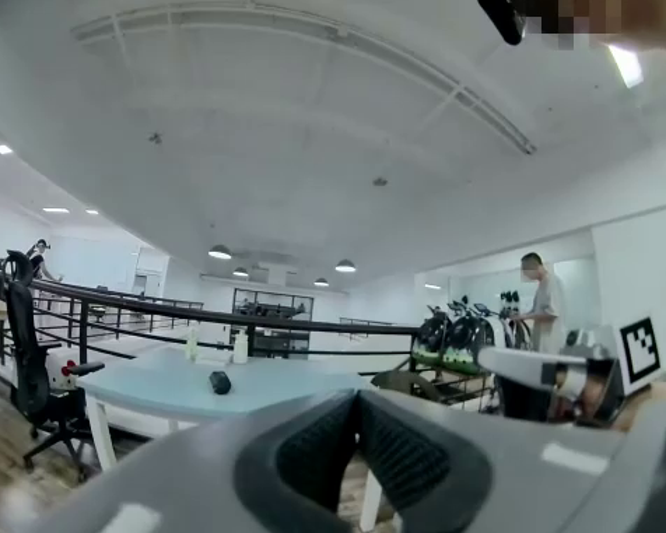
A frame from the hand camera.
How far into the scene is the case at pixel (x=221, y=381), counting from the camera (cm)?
72cm
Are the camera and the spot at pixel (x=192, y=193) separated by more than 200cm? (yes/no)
yes
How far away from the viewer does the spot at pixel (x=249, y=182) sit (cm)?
415cm
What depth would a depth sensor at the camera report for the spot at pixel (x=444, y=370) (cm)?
136cm
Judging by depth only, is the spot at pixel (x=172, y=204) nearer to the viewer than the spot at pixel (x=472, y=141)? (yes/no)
no
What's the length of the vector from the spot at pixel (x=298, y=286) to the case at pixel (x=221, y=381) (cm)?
675cm
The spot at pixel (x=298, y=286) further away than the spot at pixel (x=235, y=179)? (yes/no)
yes
